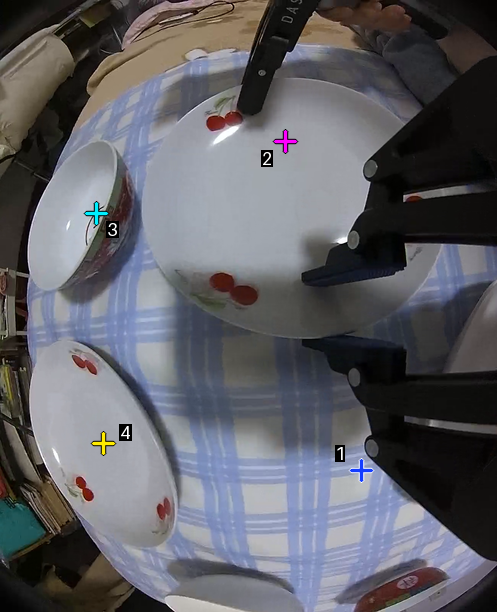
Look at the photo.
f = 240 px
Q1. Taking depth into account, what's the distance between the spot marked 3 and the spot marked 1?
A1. around 27.9 centimetres

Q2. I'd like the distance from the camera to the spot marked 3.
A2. around 15.9 centimetres

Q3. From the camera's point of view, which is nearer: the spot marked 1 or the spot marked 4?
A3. the spot marked 1

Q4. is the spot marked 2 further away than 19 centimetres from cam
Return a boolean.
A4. false

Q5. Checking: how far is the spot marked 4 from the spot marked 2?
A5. around 28.0 centimetres

